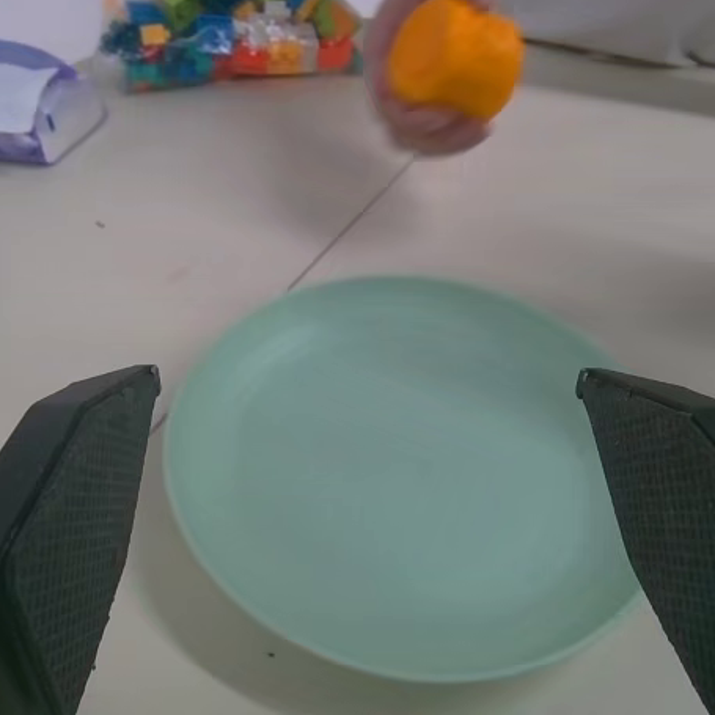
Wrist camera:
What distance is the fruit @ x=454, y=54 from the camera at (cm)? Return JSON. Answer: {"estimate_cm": 32}
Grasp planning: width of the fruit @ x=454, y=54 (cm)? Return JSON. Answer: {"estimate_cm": 7}
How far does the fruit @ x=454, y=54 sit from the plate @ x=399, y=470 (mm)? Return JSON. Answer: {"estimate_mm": 217}
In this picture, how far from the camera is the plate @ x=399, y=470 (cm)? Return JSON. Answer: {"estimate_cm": 26}
